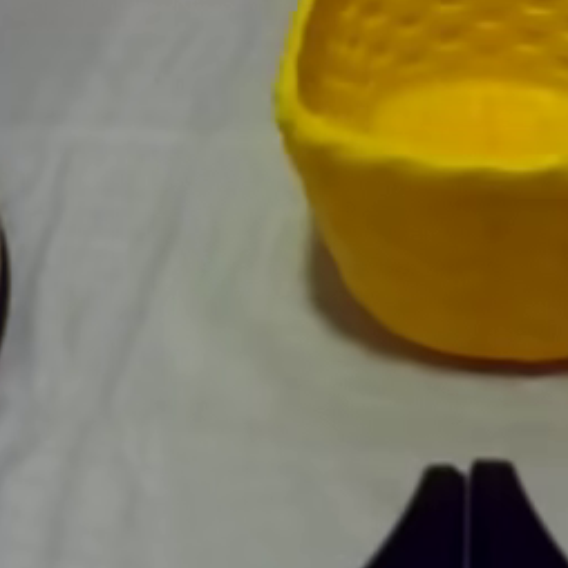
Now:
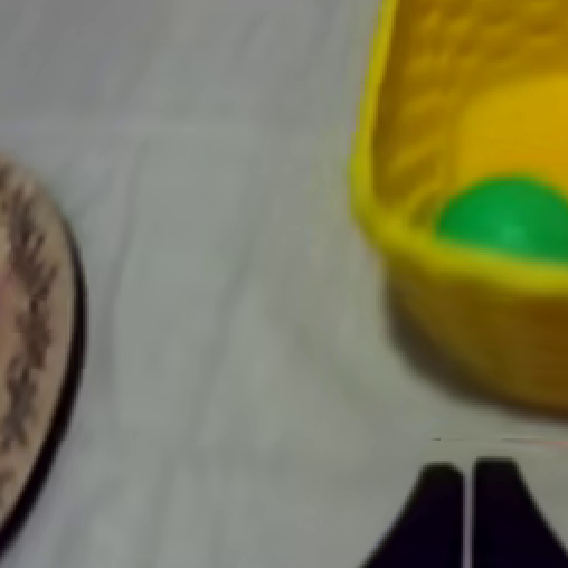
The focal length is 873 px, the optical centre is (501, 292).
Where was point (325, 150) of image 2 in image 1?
[245, 148]
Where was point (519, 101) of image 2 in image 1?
[430, 102]
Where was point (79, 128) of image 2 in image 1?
[9, 134]
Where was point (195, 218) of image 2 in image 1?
[119, 206]
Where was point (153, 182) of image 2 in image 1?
[78, 177]
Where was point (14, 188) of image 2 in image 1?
out of view
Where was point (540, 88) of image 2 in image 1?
[449, 91]
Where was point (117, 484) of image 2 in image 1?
[33, 442]
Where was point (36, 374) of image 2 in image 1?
out of view
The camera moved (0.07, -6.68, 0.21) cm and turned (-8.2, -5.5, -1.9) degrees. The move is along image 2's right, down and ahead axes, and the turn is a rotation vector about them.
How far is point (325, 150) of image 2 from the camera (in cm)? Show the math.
Same point in image 1: (245, 148)
Lens distortion: too large to triangulate
Depth ≈ 41.4 cm
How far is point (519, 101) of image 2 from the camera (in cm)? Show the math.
Same point in image 1: (430, 102)
Lens distortion: small
Corrected for the turn = (430, 102) rotated by (8.2, 5.5, 1.9) degrees = (522, -34)
Parallax in y = -34 - 101 = -135 px
Pixels from centre = -34 - 292 = -326 px
Depth = (focal length * move down - pixels from centre * move ahead) / parallax = (873 * (-6.68) - (-326) * 0.21) / (-135) = (-5831.64 - (-68.46)) / (-135) = -5763.18 / (-135) = 42.7 cm
